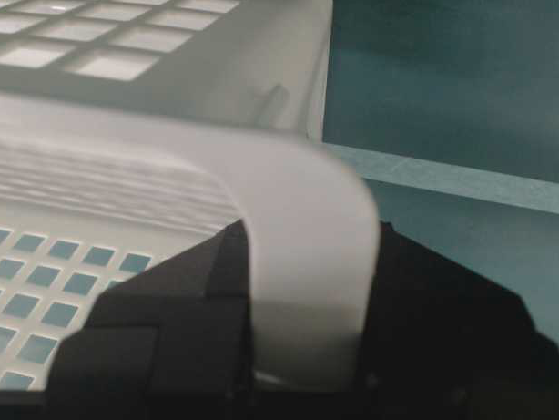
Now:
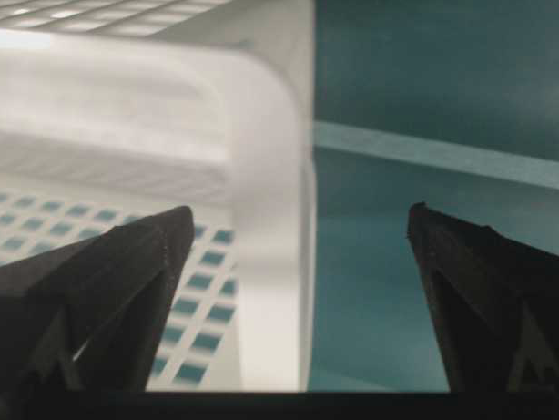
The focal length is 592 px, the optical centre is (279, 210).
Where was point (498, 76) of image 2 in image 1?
[548, 94]
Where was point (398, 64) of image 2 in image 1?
[425, 76]
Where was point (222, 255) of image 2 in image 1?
hidden
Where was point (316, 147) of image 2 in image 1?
hidden
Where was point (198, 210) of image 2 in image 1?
[176, 241]
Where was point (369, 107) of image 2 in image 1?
[385, 126]
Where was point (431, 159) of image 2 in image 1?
[457, 188]
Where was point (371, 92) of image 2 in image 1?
[390, 108]
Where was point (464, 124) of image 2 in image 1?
[502, 149]
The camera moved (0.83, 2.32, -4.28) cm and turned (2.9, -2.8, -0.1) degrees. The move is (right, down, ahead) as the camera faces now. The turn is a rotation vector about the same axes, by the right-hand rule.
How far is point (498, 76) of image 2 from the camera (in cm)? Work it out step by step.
Same point in image 1: (548, 94)
Lens distortion: small
Without the rotation = (548, 94) rotated by (-2.9, 2.8, 0.1) degrees = (581, 123)
Parallax in x = 581 - 498 = 83 px
Pixels from centre = 581 - 279 = 302 px
Depth = (focal length × move right - pixels from centre × move ahead) / parallax = (592 × 0.83 - 302 × (-4.28)) / 83 = (491.36 - (-1292.56)) / 83 = 1783.92 / 83 = 21.5 cm
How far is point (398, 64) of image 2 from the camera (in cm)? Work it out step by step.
Same point in image 1: (425, 76)
Lens distortion: small
Without the rotation = (425, 76) rotated by (-2.9, 2.8, 0.1) degrees = (455, 106)
Parallax in x = 455 - 398 = 57 px
Pixels from centre = 455 - 279 = 176 px
Depth = (focal length × move right - pixels from centre × move ahead) / parallax = (592 × 0.83 - 176 × (-4.28)) / 57 = (491.36 - (-753.28)) / 57 = 1244.64 / 57 = 21.8 cm
